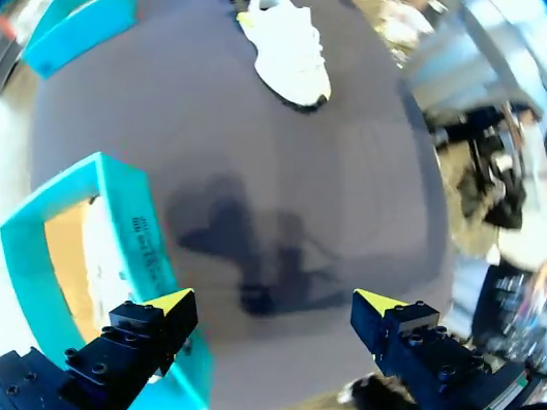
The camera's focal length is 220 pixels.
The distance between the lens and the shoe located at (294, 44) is 29.0 cm.
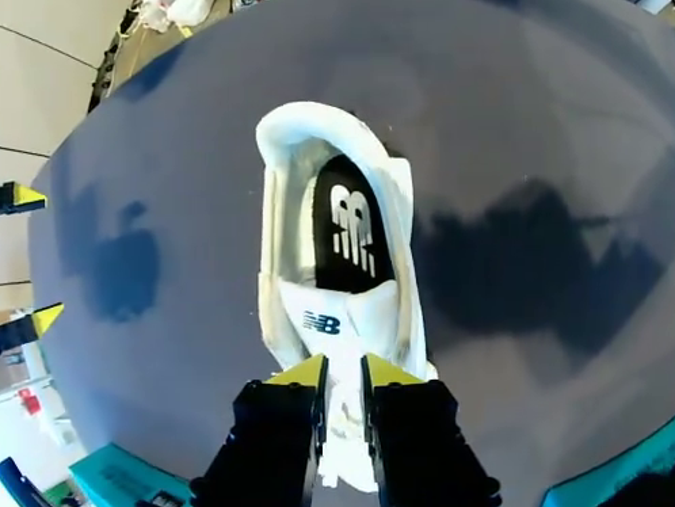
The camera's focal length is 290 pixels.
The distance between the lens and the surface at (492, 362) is 20.3 cm.
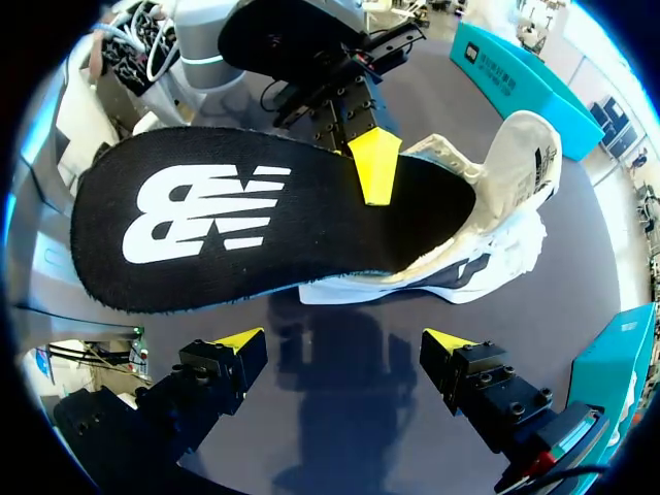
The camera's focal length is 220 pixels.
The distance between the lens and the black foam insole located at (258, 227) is 6.5 cm.
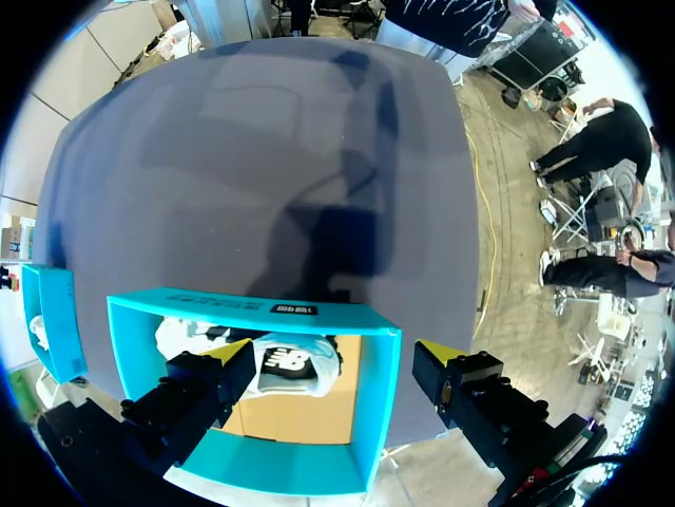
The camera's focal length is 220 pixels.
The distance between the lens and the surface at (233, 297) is 31.3 cm.
